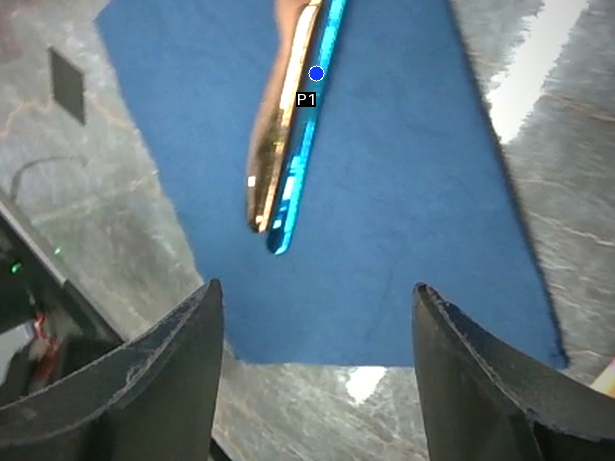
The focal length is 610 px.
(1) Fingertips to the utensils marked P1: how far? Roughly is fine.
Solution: 11 cm
